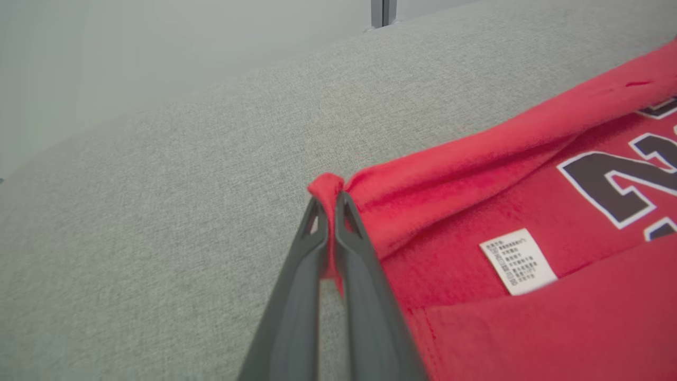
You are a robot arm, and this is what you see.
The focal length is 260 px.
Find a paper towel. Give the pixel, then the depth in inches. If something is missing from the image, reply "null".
null
Distance from pixel <429, 194> to the jersey seen at <475, 328>? [inches]
If something is missing from the image, reply "null".
In the real scene, the jersey seen at <475, 328> and pixel <429, 194> are separated by 2.7in, point to point.
In this picture, how far from the camera is pixel <89, 313>? [inches]
The range from the camera to pixel <89, 313> is 5.6in.
